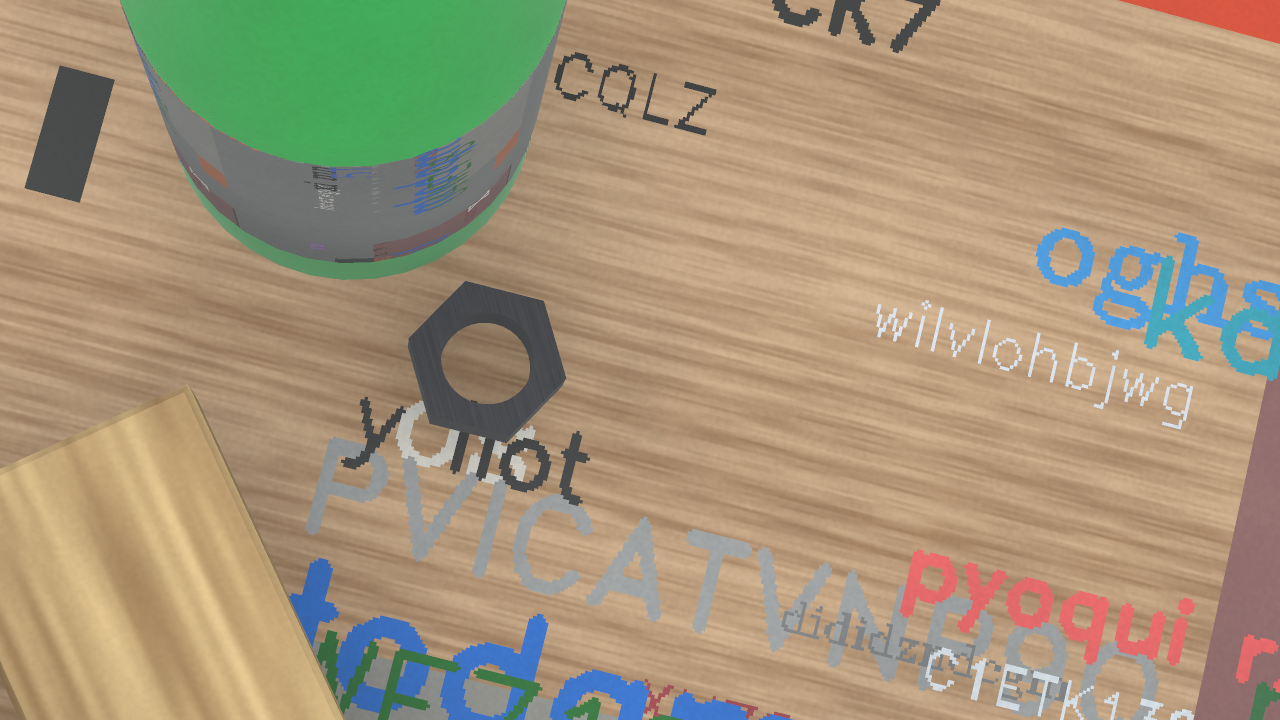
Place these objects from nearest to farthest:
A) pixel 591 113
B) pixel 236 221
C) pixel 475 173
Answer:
pixel 475 173 < pixel 236 221 < pixel 591 113

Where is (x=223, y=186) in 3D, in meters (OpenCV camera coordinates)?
(-0.052, -0.022, 0.342)

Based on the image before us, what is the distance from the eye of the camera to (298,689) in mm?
354

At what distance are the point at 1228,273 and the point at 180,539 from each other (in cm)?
15.4

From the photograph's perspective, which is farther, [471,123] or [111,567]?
[111,567]

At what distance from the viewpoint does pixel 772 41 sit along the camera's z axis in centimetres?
39.4

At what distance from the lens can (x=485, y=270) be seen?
38.6 centimetres

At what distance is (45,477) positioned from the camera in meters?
0.35

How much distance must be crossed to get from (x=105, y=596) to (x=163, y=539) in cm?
1.0

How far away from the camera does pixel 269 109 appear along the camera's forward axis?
288mm

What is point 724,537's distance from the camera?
38.4 cm

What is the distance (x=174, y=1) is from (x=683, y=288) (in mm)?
121

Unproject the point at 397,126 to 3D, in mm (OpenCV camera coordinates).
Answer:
(-26, -25, 291)

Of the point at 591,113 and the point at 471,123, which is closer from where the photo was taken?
the point at 471,123

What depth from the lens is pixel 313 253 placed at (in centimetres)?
36.4

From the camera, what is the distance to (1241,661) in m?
0.39
